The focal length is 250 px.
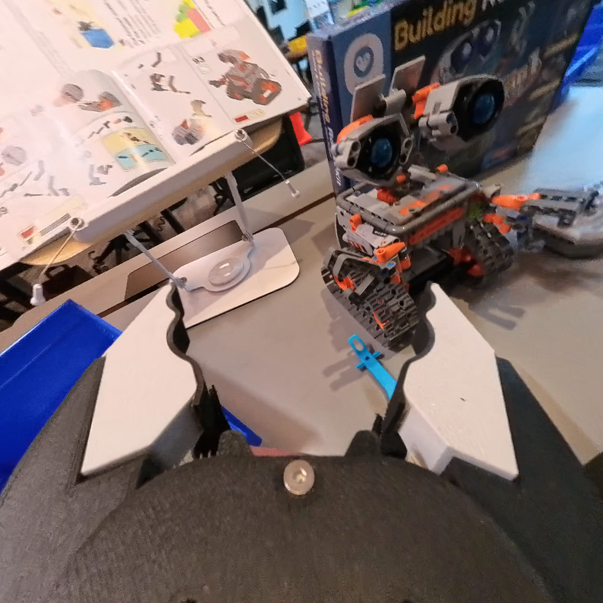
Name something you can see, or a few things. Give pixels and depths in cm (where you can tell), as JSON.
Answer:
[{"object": "wire stand", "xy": [261, 261]}, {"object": "worktop", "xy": [261, 368], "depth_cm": 28.9}, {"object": "open booklet", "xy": [147, 81], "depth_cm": 27.8}, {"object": "box", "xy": [433, 60], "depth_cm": 26.7}, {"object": "blue bin", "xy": [49, 359], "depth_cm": 30.4}]

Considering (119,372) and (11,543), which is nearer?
(11,543)

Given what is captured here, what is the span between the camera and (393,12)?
23.1cm

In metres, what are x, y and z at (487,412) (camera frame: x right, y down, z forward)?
(0.048, 0.028, 0.065)

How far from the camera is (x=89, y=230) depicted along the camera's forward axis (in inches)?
9.83

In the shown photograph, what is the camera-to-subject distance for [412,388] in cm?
7.1

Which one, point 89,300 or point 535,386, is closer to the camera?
point 535,386

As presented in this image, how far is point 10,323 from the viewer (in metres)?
1.949

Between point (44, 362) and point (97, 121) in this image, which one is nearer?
point (97, 121)

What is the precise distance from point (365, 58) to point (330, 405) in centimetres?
33.8

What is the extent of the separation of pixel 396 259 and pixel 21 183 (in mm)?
360

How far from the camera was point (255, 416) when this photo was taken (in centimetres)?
25.5

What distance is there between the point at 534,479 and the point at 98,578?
0.080m

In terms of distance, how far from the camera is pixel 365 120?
18.4 centimetres

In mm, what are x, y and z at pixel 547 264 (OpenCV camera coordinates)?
(260, -39, 267)

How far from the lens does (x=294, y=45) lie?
3.344 metres

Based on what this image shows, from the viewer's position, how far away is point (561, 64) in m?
0.318

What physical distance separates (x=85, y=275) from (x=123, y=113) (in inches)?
91.77
